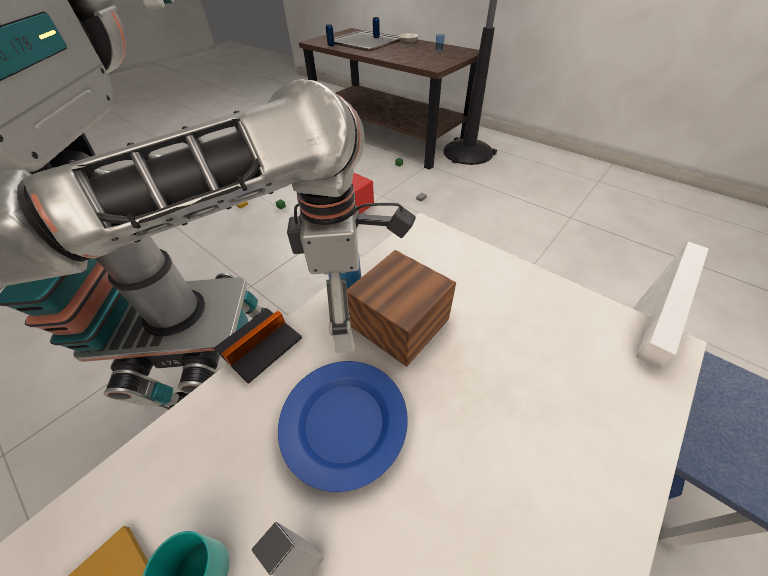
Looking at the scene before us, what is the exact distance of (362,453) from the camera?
655 mm

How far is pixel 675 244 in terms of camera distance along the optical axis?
2143mm

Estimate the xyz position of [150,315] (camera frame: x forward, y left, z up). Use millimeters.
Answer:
(1026, 709, -83)

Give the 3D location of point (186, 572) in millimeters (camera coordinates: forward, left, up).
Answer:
(540, 316, -455)

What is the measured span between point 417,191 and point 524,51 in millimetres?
1534

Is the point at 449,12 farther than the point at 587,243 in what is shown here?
Yes

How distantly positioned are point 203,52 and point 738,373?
23.958 ft

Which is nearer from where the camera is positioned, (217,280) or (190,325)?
(190,325)

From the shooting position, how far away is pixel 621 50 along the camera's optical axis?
2426 mm

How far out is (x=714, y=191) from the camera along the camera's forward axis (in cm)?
251.4

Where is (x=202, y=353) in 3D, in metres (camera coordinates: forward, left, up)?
(1.090, 0.586, -0.211)

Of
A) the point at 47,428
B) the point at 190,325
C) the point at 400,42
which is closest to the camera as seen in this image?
the point at 190,325

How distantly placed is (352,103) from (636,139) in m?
2.424

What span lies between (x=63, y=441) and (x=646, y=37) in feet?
13.175

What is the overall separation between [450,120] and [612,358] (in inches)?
104.10

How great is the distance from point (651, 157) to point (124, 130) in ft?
16.149

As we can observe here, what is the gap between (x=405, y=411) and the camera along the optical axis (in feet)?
2.258

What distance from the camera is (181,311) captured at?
3.511 feet

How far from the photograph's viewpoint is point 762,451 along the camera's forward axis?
91.2 cm

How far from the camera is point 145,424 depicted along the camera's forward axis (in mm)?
1450

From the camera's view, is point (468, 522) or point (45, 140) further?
point (45, 140)

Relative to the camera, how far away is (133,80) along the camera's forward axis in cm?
462.0

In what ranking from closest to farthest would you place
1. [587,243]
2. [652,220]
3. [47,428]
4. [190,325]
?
[190,325]
[47,428]
[587,243]
[652,220]
